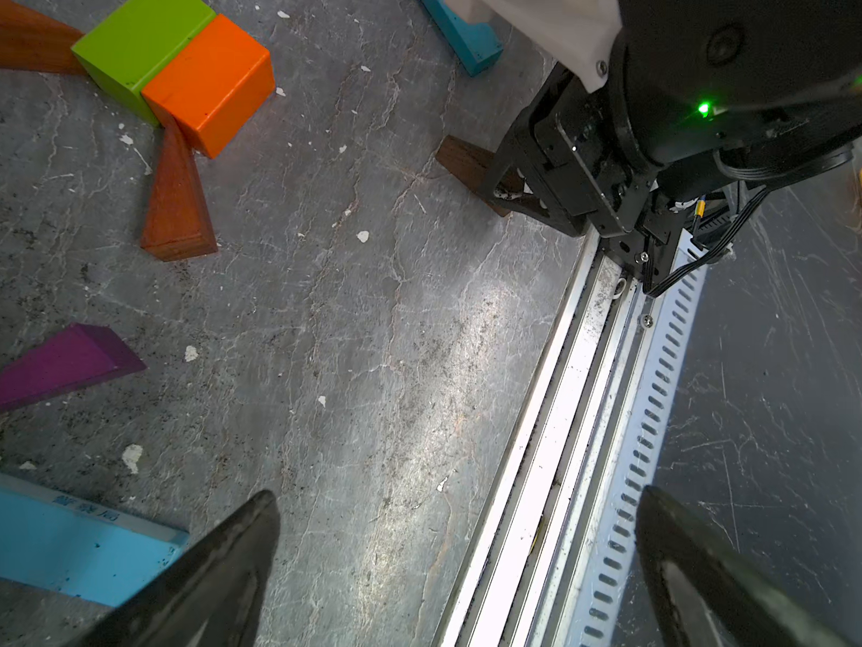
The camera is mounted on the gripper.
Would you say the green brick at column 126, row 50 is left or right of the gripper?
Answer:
left
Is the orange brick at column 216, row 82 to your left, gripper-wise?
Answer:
yes
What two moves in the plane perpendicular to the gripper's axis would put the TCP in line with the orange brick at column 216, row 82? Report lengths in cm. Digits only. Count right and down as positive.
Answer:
-12.4, -10.2
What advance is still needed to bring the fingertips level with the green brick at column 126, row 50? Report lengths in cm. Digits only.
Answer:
14.5
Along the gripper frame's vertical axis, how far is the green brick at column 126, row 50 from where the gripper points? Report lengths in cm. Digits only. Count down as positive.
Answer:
-11.4
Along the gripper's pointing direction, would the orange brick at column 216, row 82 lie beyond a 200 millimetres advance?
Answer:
no
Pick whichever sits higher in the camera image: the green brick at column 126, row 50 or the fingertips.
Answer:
the green brick at column 126, row 50
